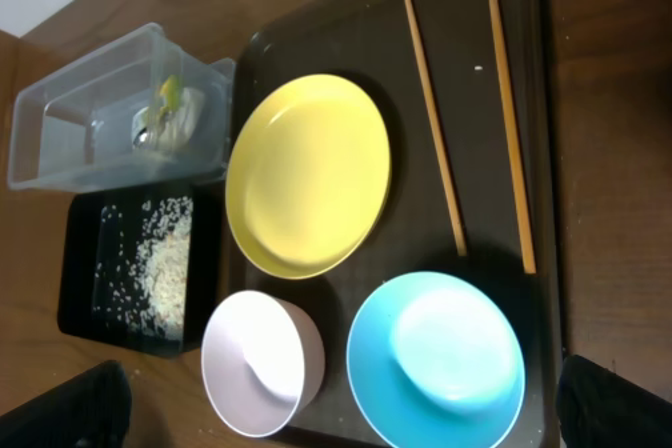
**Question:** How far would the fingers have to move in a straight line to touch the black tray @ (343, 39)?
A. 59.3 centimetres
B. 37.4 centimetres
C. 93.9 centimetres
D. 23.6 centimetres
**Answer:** B. 37.4 centimetres

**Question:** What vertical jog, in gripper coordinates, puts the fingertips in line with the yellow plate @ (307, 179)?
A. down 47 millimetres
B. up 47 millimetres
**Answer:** A. down 47 millimetres

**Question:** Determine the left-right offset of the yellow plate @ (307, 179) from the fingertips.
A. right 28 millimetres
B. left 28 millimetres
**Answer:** B. left 28 millimetres

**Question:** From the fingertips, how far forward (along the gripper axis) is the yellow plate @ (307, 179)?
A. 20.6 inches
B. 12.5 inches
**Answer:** B. 12.5 inches

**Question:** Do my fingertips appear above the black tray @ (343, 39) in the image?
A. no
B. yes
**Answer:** A. no

